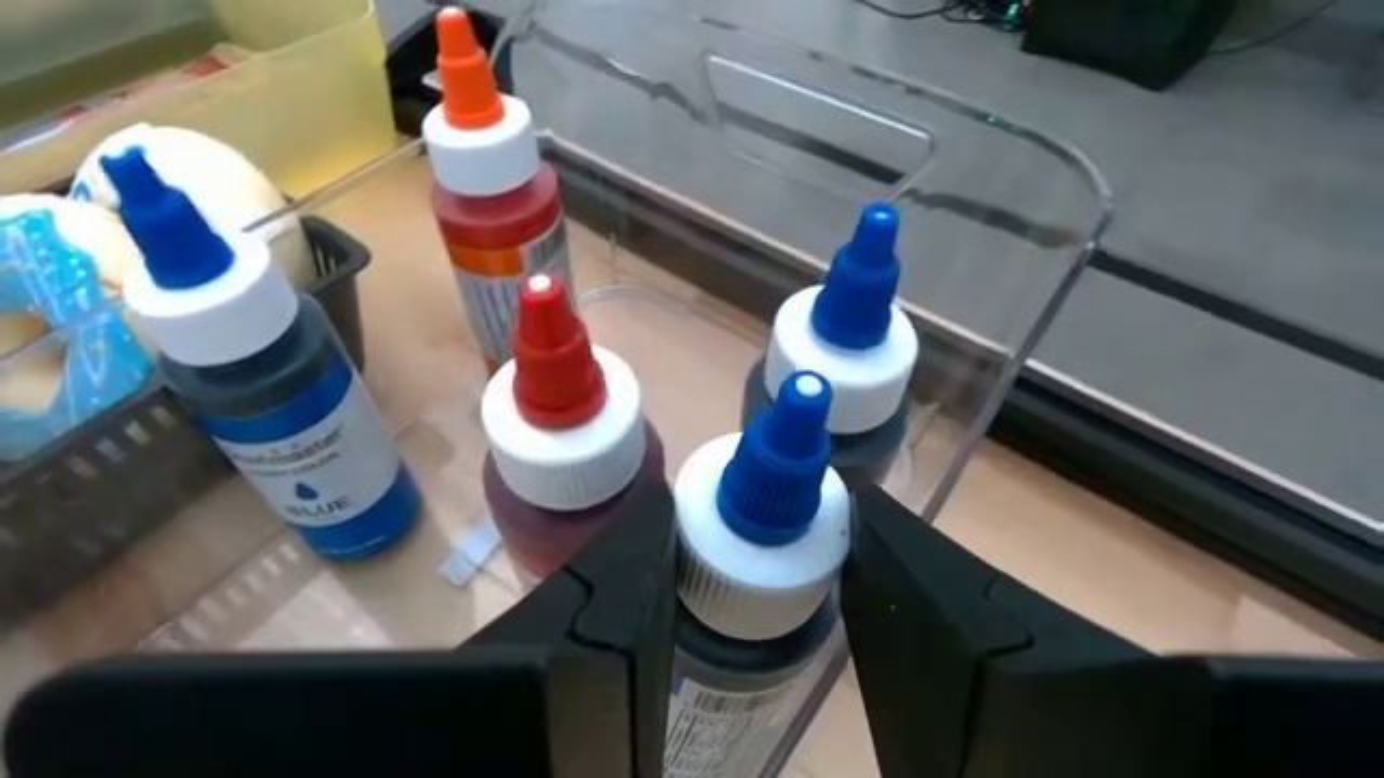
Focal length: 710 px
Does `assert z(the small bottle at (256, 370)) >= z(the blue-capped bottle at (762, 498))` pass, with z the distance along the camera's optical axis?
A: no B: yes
B

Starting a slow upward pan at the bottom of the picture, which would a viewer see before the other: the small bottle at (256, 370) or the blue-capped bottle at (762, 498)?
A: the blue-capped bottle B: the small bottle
A

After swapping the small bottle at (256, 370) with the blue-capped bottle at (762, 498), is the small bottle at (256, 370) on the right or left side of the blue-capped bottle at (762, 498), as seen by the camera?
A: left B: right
B

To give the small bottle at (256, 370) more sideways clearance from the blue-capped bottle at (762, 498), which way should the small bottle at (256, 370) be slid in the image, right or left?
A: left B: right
A

